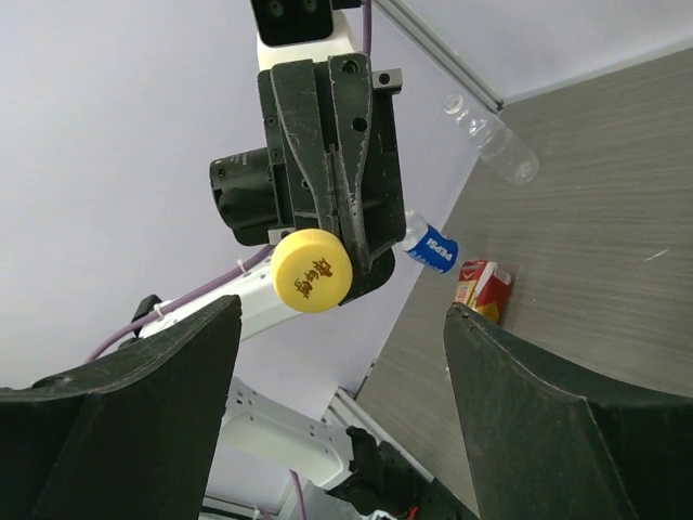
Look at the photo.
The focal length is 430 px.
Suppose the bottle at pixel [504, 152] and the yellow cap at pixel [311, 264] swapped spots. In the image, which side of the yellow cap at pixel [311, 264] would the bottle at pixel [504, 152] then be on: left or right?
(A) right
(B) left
(B) left
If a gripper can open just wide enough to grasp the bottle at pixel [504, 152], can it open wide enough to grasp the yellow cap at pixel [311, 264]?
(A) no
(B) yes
(B) yes
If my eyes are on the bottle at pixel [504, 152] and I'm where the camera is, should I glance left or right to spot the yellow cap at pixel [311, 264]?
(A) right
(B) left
(B) left
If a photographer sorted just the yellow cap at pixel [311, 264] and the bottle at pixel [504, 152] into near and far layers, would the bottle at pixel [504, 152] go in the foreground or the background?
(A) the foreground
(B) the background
(B) the background
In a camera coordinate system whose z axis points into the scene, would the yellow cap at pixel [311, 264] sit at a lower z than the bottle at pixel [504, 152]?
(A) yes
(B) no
(A) yes
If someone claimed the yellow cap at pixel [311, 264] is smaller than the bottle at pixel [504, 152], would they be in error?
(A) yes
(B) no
(B) no
